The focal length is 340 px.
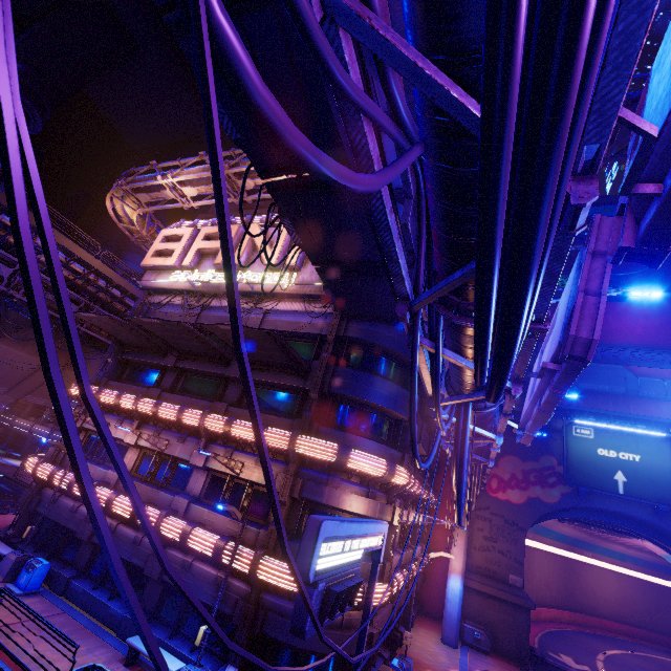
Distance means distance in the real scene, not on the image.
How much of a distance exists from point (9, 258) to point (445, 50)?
3250 cm

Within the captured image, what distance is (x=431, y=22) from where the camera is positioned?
2.49 metres

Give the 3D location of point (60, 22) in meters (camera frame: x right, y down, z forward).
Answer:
(-43.81, -49.82, 53.41)

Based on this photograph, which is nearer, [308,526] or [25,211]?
[25,211]

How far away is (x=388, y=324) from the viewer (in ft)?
53.0

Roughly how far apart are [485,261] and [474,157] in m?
1.91

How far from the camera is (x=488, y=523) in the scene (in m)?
29.3

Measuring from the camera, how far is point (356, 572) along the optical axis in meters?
7.23

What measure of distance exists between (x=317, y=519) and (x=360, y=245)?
9.24 metres

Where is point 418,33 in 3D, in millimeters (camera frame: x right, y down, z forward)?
(654, -2374, 2633)

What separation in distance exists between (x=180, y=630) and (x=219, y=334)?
12345 millimetres

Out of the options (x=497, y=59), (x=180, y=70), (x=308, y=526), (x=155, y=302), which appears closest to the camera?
(x=497, y=59)

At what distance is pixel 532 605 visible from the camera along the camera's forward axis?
25.4 metres

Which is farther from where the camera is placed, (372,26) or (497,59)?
(372,26)

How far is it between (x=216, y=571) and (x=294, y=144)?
17117mm

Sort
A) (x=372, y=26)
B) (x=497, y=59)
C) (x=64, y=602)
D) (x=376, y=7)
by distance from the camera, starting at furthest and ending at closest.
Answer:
(x=64, y=602) > (x=376, y=7) > (x=372, y=26) > (x=497, y=59)

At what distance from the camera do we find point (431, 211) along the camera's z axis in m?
4.32

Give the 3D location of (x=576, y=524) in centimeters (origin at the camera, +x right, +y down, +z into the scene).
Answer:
(2537, 1995, 3538)

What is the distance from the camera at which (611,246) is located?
12.6 feet

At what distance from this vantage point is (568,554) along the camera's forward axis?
161 feet

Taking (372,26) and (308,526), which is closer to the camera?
(372,26)

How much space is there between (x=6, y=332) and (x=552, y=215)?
34.3 metres

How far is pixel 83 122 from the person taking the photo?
7175 cm
